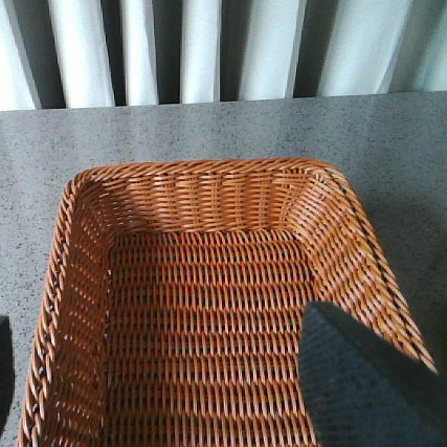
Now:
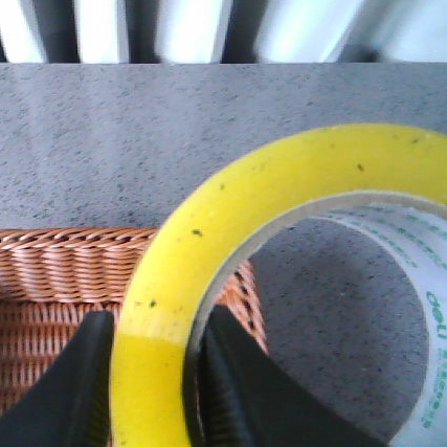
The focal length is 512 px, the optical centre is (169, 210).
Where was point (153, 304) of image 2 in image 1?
moved
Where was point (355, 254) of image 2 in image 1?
[433, 204]
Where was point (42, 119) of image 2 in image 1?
[159, 134]
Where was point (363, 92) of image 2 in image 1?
[414, 108]
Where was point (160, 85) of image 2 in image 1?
[247, 112]
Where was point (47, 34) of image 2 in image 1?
[160, 82]
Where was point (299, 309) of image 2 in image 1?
[392, 240]
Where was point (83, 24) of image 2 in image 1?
[187, 70]
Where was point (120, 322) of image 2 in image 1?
moved
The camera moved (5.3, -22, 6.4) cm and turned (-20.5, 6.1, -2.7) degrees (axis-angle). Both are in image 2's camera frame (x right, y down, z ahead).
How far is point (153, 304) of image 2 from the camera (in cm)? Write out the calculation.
In image 1: it moved, so can't triangulate
Estimated depth: about 9.4 cm
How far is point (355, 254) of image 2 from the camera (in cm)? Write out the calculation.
In image 1: (433, 204)
Lens distortion: small
Corrected for the turn = (433, 204) rotated by (20.5, -6.1, 2.7) degrees = (386, 29)
Parallax in y = 29 - 254 = -225 px
Pixels from centre = 29 - 210 = -181 px
Depth = (focal length * move down - pixels from centre * move ahead) / parallax = (512 * (-22) - (-181) * 6.4) / (-225) = (-11264 - (-1158.4)) / (-225) = -10105.6 / (-225) = 44.9 cm
